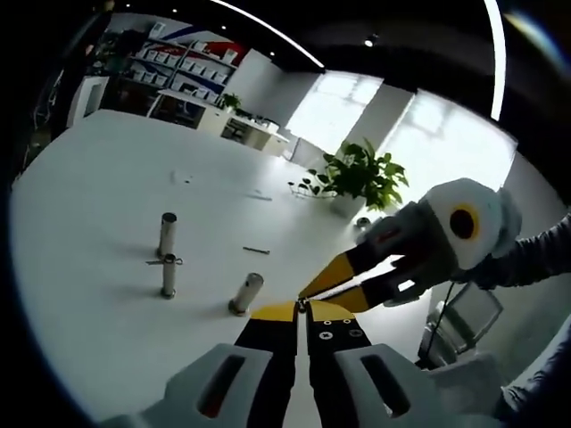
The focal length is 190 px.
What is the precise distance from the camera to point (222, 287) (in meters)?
0.231

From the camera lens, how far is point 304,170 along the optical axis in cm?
133.1

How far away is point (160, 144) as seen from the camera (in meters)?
0.459

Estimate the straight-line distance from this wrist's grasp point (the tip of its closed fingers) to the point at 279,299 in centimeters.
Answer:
17.0

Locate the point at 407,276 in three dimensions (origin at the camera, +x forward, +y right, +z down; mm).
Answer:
(131, 90, 48)

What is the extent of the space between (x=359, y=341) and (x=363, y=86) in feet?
13.315

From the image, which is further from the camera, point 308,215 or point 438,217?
point 308,215

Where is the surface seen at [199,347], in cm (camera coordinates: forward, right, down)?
(14.4, -10.4, 13.5)

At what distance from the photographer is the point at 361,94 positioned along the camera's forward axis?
2.910 metres

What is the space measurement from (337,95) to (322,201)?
139.71 inches

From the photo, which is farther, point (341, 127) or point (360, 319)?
point (341, 127)

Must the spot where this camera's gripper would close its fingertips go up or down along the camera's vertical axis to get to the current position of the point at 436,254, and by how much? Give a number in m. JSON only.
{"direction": "up", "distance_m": 0.027}

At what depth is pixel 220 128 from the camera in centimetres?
250.7

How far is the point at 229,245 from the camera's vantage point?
0.309 metres

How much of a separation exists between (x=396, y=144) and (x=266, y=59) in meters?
4.564

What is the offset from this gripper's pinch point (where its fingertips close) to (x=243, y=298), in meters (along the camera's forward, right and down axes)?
(0.080, -0.066, 0.032)

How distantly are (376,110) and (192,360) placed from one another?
130.62 inches

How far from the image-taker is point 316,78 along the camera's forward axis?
3785mm

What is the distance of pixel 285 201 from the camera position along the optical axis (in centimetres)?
62.3

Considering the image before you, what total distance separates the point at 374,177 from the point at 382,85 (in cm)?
292.2

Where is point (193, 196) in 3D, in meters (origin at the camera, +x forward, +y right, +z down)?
(0.359, -0.224, -0.047)

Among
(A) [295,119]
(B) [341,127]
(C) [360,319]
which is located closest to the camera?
(C) [360,319]

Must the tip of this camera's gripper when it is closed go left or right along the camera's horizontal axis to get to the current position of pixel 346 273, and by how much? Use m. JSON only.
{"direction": "right", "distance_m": 0.033}

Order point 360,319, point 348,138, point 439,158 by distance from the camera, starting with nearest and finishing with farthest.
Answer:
point 360,319
point 439,158
point 348,138

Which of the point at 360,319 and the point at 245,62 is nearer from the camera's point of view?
the point at 360,319

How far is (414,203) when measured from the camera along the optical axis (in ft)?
0.491

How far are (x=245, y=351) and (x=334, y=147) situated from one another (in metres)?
3.548
